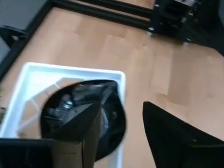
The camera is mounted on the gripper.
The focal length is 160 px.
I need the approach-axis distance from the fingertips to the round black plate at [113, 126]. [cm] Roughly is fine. 4 centimetres along the approach axis.
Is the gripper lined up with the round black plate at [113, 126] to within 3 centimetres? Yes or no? No
